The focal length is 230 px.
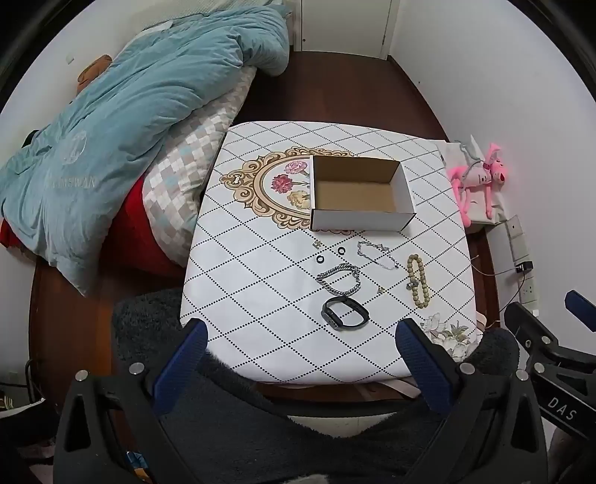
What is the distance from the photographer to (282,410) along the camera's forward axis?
32.6 cm

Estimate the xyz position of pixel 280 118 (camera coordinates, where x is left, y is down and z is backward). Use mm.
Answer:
(115, -779, -1152)

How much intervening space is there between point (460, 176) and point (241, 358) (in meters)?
0.989

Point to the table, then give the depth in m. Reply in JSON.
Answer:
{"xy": [261, 298], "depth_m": 0.366}

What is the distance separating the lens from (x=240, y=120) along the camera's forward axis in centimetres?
115.3

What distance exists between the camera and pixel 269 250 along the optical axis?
396 millimetres

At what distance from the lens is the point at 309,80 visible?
52.32 inches

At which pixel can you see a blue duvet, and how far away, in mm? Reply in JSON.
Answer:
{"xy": [123, 130], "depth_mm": 312}

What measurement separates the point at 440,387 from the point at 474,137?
1.252 m

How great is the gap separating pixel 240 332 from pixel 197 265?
144mm

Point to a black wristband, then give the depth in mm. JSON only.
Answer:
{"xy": [345, 317], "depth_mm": 355}

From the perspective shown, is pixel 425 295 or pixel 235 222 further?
pixel 235 222

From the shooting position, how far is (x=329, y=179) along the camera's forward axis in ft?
1.443

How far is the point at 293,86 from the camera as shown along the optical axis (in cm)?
129.2

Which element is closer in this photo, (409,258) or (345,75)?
(409,258)

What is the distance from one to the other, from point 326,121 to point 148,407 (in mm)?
1368

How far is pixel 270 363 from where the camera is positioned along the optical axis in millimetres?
330

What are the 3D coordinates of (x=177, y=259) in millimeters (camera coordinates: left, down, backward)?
(297, 15, -499)

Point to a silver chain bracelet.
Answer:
(340, 279)

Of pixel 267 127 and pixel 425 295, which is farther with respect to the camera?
pixel 267 127

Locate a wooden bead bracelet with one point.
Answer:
(418, 279)

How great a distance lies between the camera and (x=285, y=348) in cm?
33.8

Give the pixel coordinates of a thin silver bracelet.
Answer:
(376, 254)
